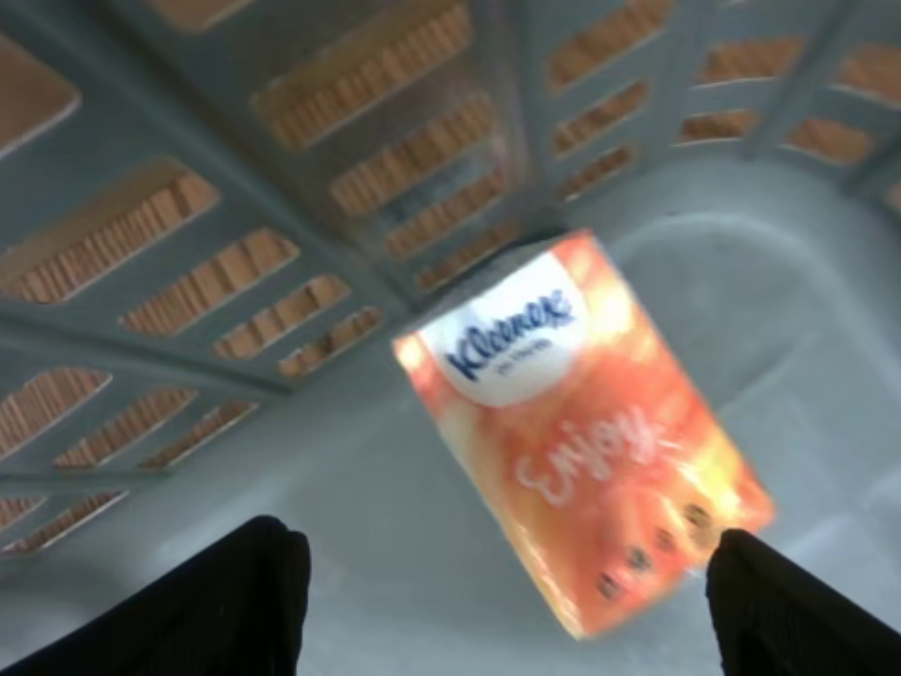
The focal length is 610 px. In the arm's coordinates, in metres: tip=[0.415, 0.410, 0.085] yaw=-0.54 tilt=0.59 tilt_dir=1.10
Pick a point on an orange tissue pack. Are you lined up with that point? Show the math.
Orange tissue pack: pixel (588, 442)
Going straight down, the gripper lands at: (507, 524)
Offset right in the image ≈ 0.017 m
Offset up in the image ≈ 0.016 m
Image right, in the arm's axes = (cos(yaw), sin(yaw)) = (cos(-0.54), sin(-0.54)) = (0.858, -0.514)
Image up, in the arm's axes = (-sin(yaw), cos(yaw)) = (0.514, 0.858)
Move = offset right * image right + offset up * image up = 0.017 * (0.858, -0.514) + 0.016 * (0.514, 0.858) = (0.023, 0.005) m
New position = tip + move = (0.415, 0.410) + (0.023, 0.005) = (0.438, 0.415) m
Length of the move = sqrt(0.023^2 + 0.005^2) = 0.024 m
Lined up (within 0.02 m)? 0.024 >= 0.02, so no
